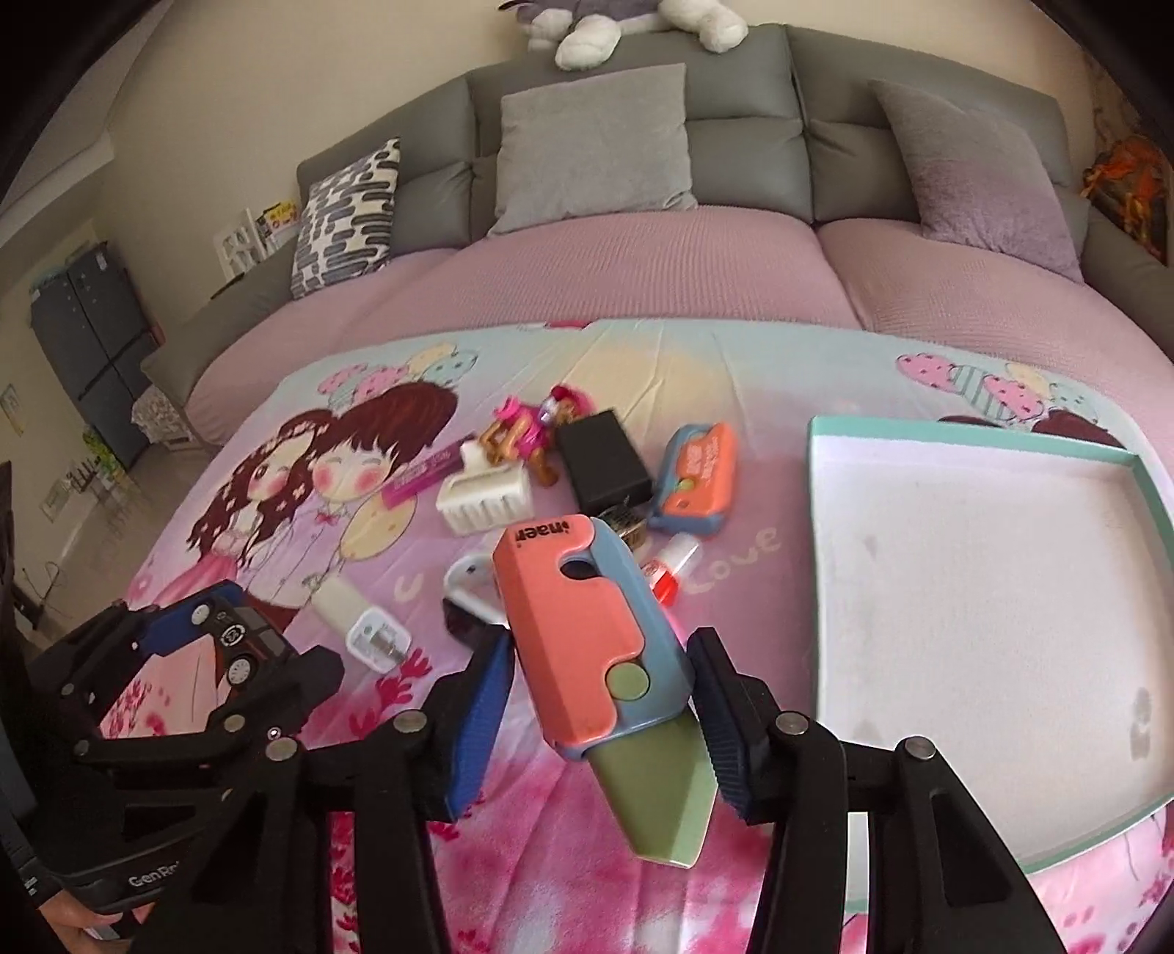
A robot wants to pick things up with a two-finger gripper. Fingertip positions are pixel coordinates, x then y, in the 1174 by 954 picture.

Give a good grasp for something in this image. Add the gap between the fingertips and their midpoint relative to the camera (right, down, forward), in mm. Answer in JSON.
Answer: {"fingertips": [[365, 586], [379, 683]], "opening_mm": 68, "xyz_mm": [-123, 62, 221]}

